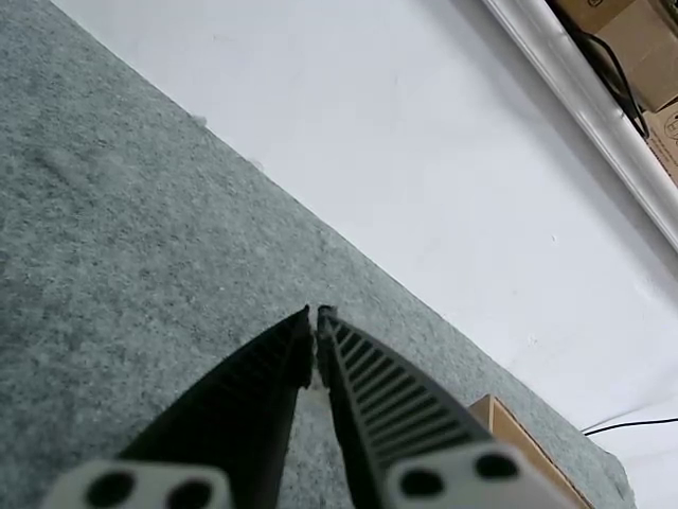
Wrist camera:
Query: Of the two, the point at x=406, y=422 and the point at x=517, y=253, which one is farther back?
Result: the point at x=517, y=253
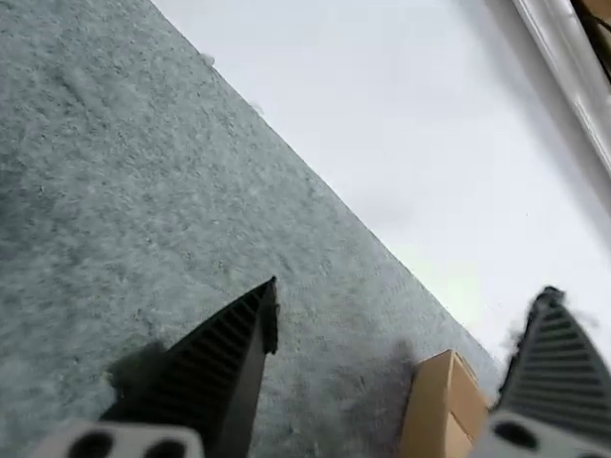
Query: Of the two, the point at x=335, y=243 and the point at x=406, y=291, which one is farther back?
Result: the point at x=406, y=291
